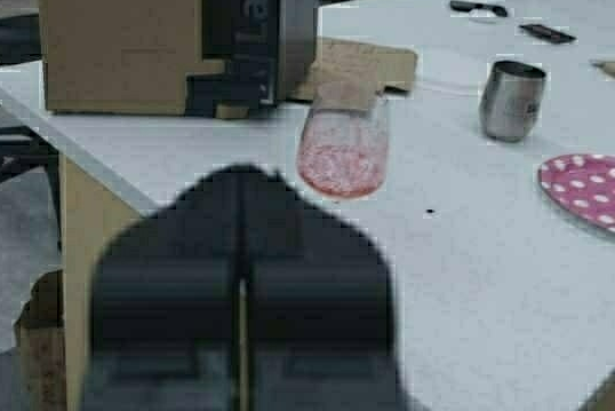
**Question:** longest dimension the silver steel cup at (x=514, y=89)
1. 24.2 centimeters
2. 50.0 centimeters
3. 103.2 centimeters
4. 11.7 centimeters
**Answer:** 4. 11.7 centimeters

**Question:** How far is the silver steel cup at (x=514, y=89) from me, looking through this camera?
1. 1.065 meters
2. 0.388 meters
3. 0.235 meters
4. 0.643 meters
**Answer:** 1. 1.065 meters

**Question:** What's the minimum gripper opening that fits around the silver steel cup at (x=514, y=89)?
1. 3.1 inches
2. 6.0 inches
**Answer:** 1. 3.1 inches

